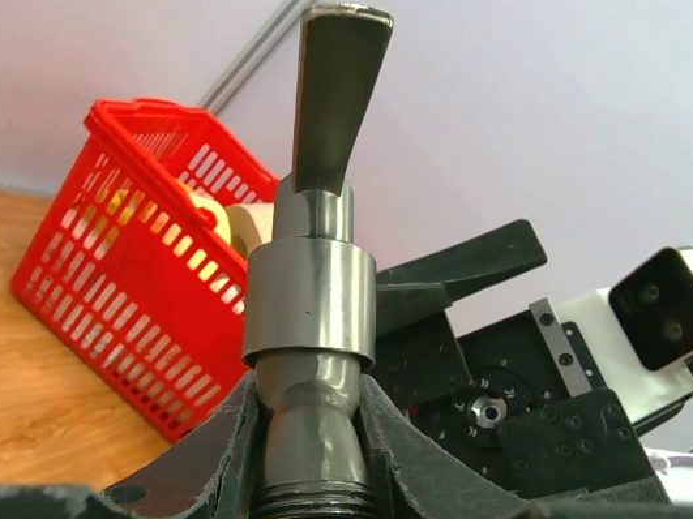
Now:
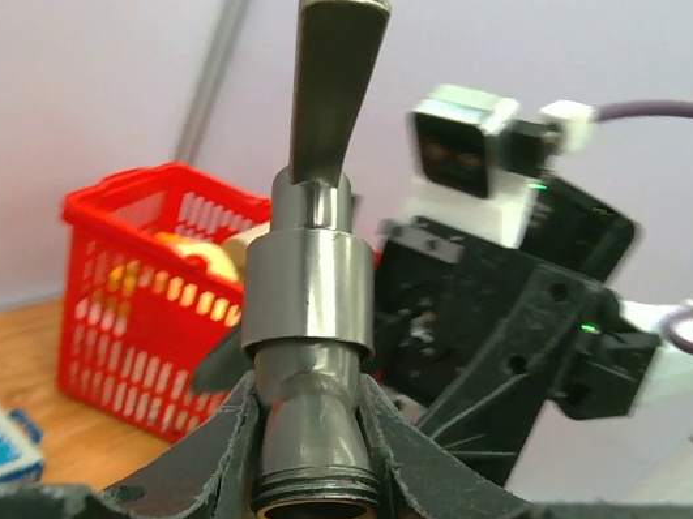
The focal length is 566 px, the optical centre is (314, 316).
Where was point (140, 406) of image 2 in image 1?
[89, 334]
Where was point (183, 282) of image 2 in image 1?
[181, 231]
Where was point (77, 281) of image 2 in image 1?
[74, 188]
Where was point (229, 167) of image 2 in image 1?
[250, 135]
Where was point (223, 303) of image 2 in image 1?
[214, 266]
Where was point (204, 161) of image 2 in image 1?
[228, 119]
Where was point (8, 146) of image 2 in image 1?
[47, 27]
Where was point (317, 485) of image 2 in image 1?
moved
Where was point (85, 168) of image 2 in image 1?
[113, 80]
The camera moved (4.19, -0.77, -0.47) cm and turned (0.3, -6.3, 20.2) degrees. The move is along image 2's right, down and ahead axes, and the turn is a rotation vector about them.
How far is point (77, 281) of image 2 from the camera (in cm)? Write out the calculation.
Same point in image 1: (74, 188)
Lens distortion: small
Without the rotation = (74, 188) rotated by (-0.3, 6.3, -20.2) degrees = (116, 273)
Parallax in x = 116 − 77 = 39 px
Pixels from centre = 116 − 314 = -198 px
Depth = (focal length × move right − pixels from centre × move ahead) ÷ parallax = (566 × 4.19 − (-198) × (-0.47)) ÷ 39 = (2371.54 − 93.06) ÷ 39 = 2278.48 ÷ 39 = 58.4 cm
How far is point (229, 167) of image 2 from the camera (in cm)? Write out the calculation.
Same point in image 1: (250, 135)
Lens distortion: small
Without the rotation = (250, 135) rotated by (-0.3, 6.3, -20.2) degrees = (254, 162)
Parallax in x = 254 − 229 = 25 px
Pixels from centre = 254 − 314 = -60 px
Depth = (focal length × move right − pixels from centre × move ahead) ÷ parallax = (566 × 4.19 − (-60) × (-0.47)) ÷ 25 = (2371.54 − 28.2) ÷ 25 = 2343.34 ÷ 25 = 93.7 cm
